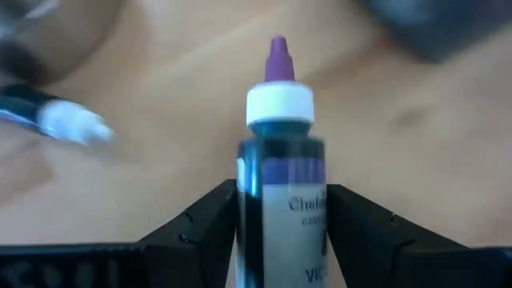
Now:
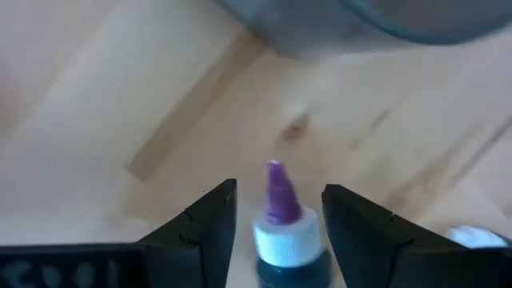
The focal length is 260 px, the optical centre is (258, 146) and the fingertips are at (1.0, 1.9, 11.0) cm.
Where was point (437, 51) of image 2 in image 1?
out of view
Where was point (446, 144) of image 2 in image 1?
out of view
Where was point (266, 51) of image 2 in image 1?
[394, 54]
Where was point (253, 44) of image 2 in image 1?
[383, 47]
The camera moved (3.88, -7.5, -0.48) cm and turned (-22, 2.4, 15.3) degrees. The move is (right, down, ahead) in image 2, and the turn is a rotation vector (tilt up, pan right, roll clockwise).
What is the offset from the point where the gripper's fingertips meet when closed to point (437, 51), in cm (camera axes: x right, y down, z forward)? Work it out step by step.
Match in image 1: out of view, so can't triangulate
Estimated depth ≈ 12.0 cm
Right of the camera ≈ 8.4 cm
Down from the camera ≈ -4.5 cm
From the fingertips = (right, down, depth) - fingertips = (8.4, -4.5, 12.0) - (1.0, 1.9, 11.0) = (7.4, -6.4, 1.0) cm
Between the fingers? no
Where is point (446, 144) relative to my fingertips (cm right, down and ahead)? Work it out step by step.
Match in image 1: out of view, so can't triangulate
Estimated depth ≈ 12.9 cm
Right of the camera = (x - centre x) · depth / focal length = (446 - 258) · 12.9 / 260 = 9.3 cm
Down from the camera = (y - centre y) · depth / focal length = (144 - 146) · 12.9 / 260 = -0.1 cm
From the fingertips = (right, down, depth) - fingertips = (9.3, -0.1, 12.9) - (1.0, 1.9, 11.0) = (8.3, -2.0, 1.9) cm
Between the fingers? no
